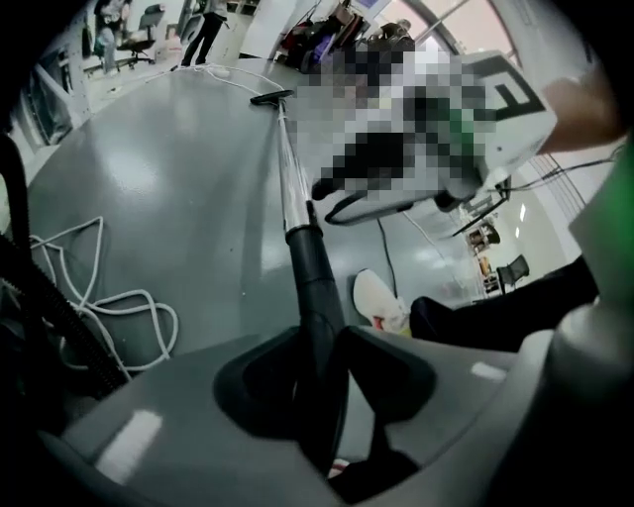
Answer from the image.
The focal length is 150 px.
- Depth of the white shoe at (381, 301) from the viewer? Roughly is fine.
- 32 cm
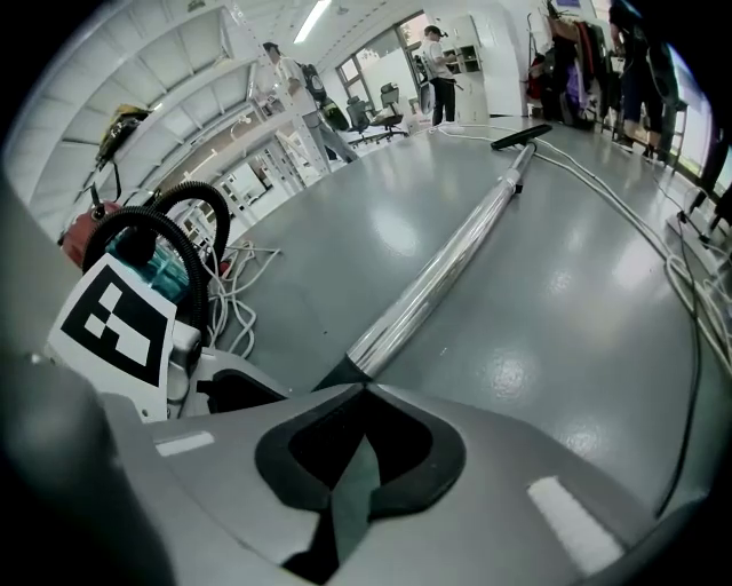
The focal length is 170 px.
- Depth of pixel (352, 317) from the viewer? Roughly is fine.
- 21 cm
